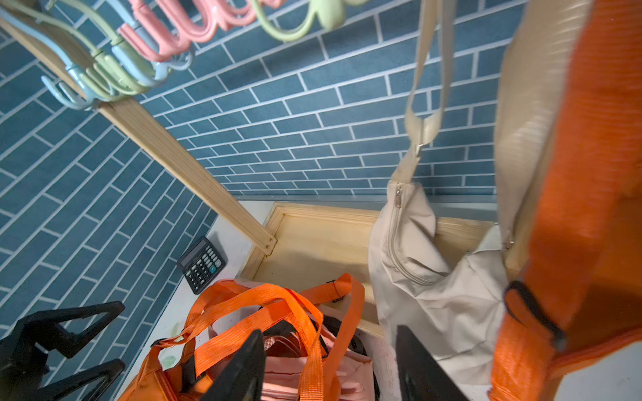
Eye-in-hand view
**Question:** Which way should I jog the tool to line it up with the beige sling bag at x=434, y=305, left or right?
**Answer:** right

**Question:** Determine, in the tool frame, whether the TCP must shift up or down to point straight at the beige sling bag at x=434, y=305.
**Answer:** Down.

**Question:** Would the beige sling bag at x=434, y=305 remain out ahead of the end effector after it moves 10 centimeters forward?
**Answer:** Yes.

